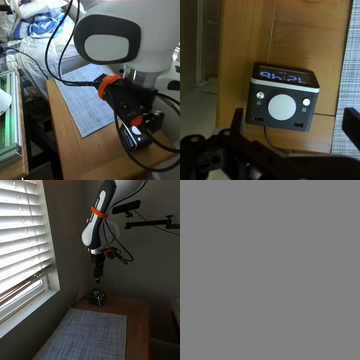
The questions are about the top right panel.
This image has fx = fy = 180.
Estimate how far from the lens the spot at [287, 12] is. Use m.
0.288 m.
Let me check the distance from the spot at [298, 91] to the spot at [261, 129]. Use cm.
12.8 cm.
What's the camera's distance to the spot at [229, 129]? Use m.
0.118 m.
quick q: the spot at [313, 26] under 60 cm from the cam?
Yes.
